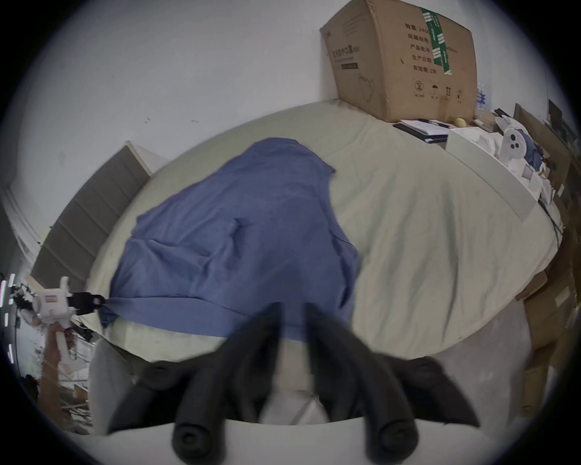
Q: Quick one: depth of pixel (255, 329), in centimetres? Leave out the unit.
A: 7.5
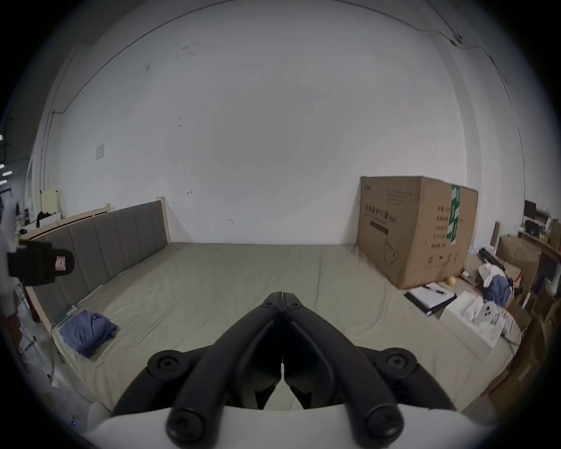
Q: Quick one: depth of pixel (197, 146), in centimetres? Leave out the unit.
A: 105.3
